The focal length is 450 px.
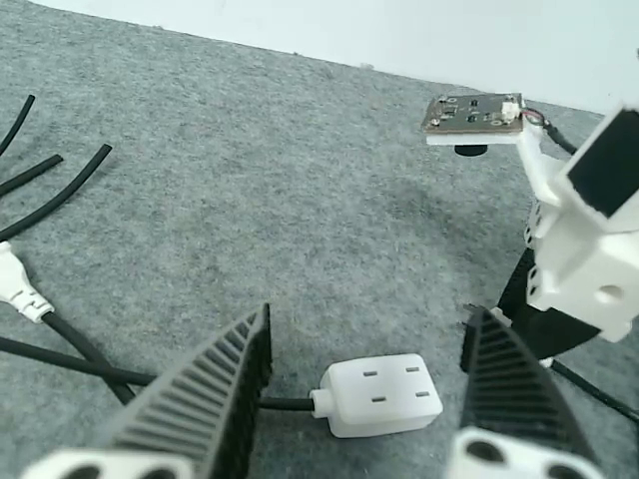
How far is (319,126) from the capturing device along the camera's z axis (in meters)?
0.360

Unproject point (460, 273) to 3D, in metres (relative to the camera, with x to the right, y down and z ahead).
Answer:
(0.092, 0.022, 0.288)

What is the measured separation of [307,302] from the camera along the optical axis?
239mm

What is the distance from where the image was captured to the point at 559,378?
251 mm

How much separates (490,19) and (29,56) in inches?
15.48

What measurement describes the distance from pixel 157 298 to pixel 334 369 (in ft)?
0.298

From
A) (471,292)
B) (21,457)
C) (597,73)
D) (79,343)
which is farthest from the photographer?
(597,73)

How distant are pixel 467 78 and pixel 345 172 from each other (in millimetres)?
234

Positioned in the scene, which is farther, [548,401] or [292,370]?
[292,370]

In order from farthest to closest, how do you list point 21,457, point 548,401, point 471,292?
point 471,292, point 21,457, point 548,401

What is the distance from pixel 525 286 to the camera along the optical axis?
21.7 centimetres

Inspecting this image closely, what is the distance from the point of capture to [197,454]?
0.266 ft

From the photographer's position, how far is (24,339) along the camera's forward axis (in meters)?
0.185

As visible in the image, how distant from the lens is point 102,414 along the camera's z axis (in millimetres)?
176

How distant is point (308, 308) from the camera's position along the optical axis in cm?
23.7

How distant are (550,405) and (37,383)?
0.180 meters

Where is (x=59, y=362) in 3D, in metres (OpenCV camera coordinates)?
(-0.101, 0.048, 0.177)

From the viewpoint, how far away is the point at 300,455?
0.611ft

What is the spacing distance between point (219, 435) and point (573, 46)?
1.731ft

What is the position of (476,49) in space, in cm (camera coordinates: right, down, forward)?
(15.9, -19.0, 45.2)

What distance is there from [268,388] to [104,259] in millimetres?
102

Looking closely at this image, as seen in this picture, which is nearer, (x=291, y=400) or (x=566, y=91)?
(x=291, y=400)
